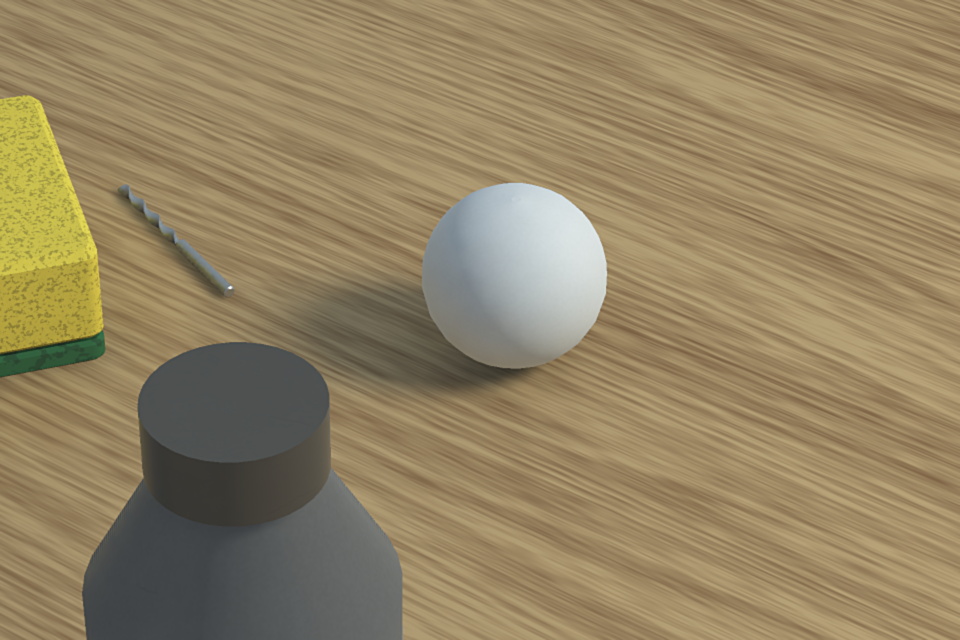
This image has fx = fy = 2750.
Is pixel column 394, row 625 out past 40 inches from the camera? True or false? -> false
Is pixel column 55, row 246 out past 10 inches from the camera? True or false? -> true
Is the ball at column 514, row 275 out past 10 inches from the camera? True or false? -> true
